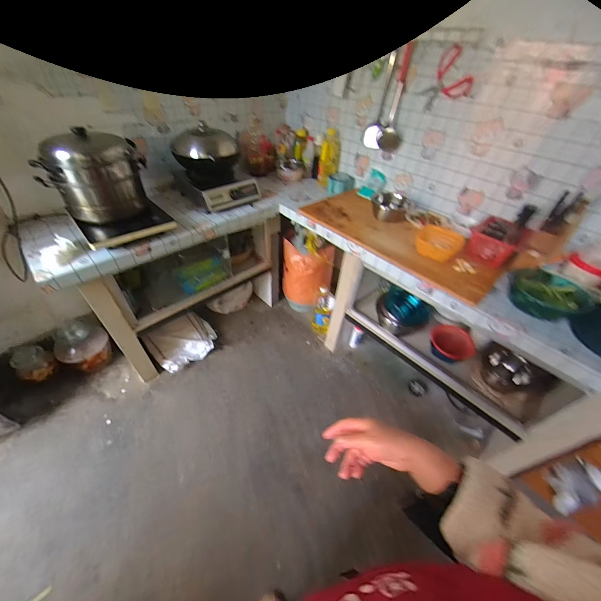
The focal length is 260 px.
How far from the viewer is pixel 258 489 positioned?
1.153 metres

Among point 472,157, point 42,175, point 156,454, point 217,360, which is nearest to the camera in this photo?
point 42,175

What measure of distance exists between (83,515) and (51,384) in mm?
705

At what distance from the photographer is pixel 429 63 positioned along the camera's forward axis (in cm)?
108.1

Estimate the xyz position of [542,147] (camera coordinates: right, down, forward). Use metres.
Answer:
(0.902, -0.570, 0.985)

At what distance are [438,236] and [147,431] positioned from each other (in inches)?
63.98

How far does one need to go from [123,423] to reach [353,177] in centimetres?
183.8

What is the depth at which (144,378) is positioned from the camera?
143.2 centimetres

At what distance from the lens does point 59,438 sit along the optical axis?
1.258m

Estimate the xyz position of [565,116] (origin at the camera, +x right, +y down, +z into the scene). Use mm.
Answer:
(886, -615, 884)

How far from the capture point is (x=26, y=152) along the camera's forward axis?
3.476 feet

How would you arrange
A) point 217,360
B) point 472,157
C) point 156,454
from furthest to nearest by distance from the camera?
point 217,360 → point 156,454 → point 472,157

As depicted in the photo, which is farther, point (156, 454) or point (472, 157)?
point (156, 454)

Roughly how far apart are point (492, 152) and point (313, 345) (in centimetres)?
133.1

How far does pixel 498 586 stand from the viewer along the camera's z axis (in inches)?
7.42

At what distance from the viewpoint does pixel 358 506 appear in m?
1.140

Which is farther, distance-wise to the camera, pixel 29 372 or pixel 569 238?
pixel 29 372

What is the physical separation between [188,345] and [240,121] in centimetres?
137.2

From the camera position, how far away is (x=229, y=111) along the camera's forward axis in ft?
4.933

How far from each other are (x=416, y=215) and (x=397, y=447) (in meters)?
1.175

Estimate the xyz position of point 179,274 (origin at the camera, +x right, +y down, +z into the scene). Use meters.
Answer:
(-0.633, -0.138, 1.387)

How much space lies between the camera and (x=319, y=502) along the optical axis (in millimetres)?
1128

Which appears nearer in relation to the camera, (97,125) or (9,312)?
(97,125)
